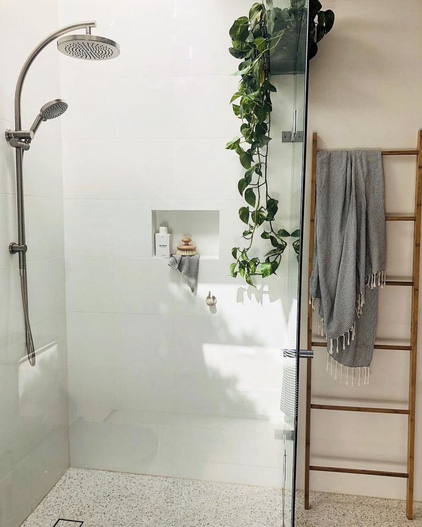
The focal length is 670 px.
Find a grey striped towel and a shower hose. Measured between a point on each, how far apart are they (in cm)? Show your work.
Grey striped towel: pixel (348, 255), depth ≈ 321.7 cm
Shower hose: pixel (26, 318), depth ≈ 240.6 cm
Gap across the image ≈ 135.0 cm
Depth gap = 321.7 − 240.6 = 81.1 cm
Total distance = √(gap across the image² + depth gap²) = √(135.0² + 81.1²) = 157.5 cm
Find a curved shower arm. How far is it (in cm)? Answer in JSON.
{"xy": [33, 58], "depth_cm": 229.8}
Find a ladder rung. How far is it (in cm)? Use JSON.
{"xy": [376, 346], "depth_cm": 331.7}
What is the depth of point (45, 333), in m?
2.412
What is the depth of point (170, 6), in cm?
227.2
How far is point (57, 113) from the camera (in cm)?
232.3
